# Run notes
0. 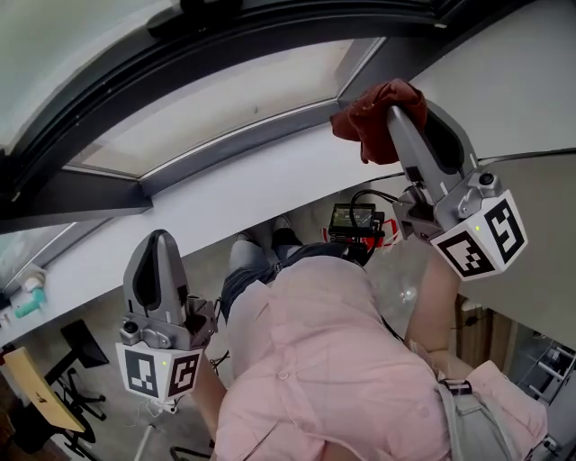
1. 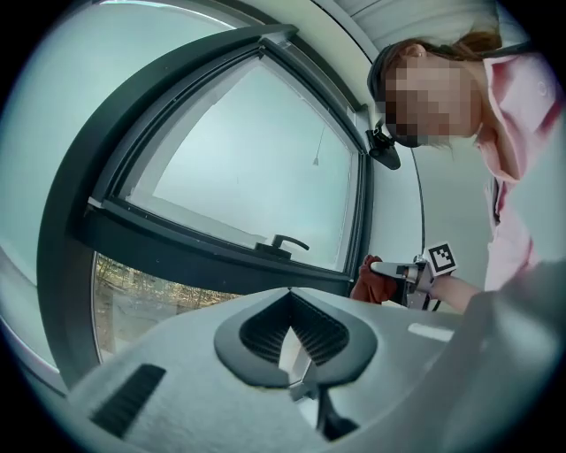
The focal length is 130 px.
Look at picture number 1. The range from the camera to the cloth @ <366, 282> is 27.0 cm.
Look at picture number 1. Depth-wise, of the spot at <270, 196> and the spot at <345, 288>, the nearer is the spot at <270, 196>.
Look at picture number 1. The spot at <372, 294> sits 25.6 cm from the camera.
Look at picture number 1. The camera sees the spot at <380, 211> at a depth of 62.1 cm.
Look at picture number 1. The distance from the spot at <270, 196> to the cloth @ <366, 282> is 35.0 cm.
